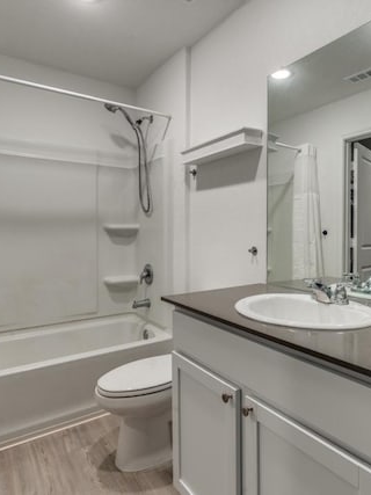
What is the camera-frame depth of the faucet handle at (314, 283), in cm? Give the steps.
Edges: (302, 281), (326, 287)
Physical size parallel to the image plane ≈ 11.8 cm
Size in pixels = √((326 − 302)² + (287 − 281)²) = 25 px
Focal length ≈ 340 px
Distance = focal length × physical size / size in pixels = 340 × 11.8 / 25 = 160.5 cm
